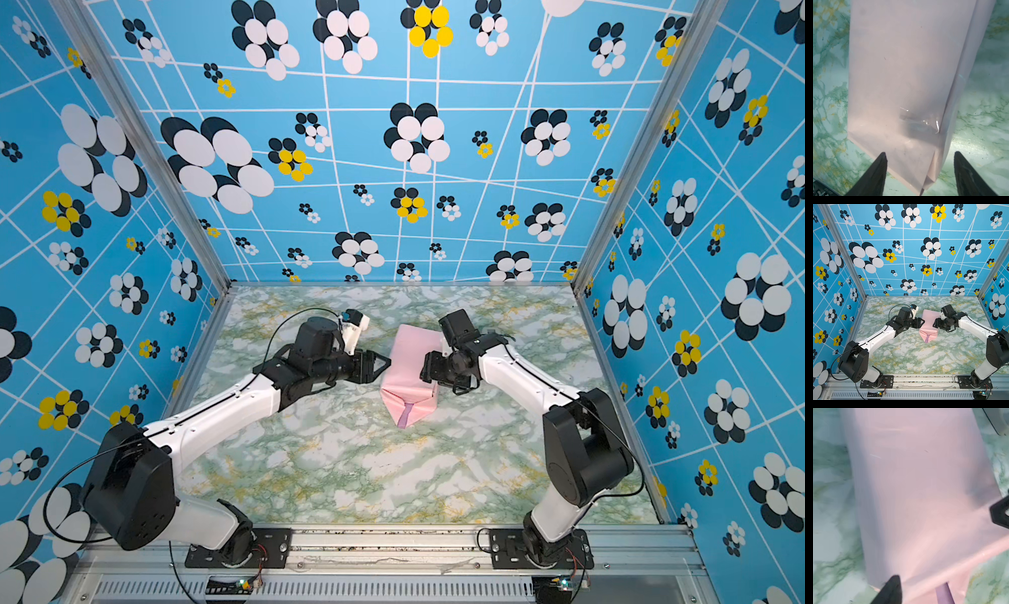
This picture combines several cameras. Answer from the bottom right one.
Prompt: Distance of point [975, 598] from the lens (mm)?
Response: 287 mm.

Prompt: Which of point [888, 559] and point [999, 540] is at the greater distance from the camera?
Response: Point [999, 540].

Prompt: How far does the camera sit from point [964, 561] (mm)?
Response: 206 mm.

Prompt: Depth of point [917, 458] from the viewer (mm)?
Response: 212 mm.

Prompt: Please give distance of point [964, 561] from point [917, 458]. Measure in mm.
Response: 101 mm.

